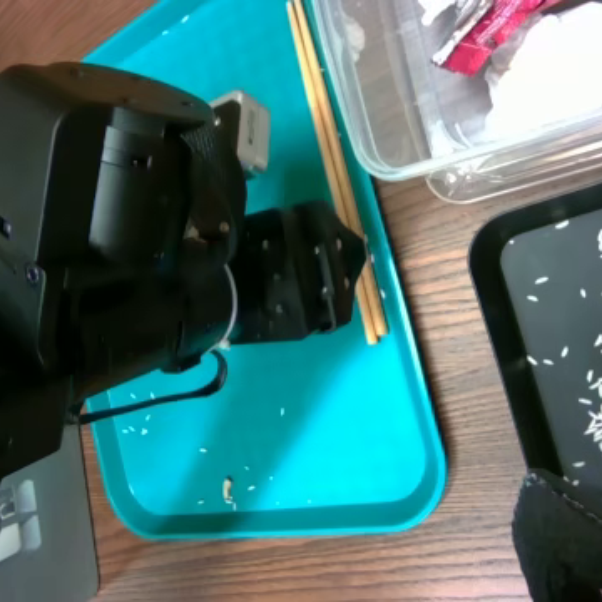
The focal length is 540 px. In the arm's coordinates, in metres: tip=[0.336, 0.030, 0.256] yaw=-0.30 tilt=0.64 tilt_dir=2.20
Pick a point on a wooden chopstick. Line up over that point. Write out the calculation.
Wooden chopstick: pixel (370, 306)
Where the gripper would land: (484, 335)
Gap right in the image ≈ -0.069 m
Gap up in the image ≈ 0.014 m
Image right, in the arm's axes = (cos(yaw), sin(yaw)) = (cos(-0.30), sin(-0.30)) = (0.955, -0.296)
Image up, in the arm's axes = (-sin(yaw), cos(yaw)) = (0.296, 0.955)
Move = gap right × image right + gap up × image up = -0.069 × (0.955, -0.296) + 0.014 × (0.296, 0.955) = (-0.062, 0.034) m
Target = tip + move = (0.336, 0.030) + (-0.062, 0.034) = (0.274, 0.064) m
Distance to move = √((-0.062)² + 0.034²) = 0.071 m
Lined up before the move (within 0.02 m)? 0.071 ≥ 0.02, so no
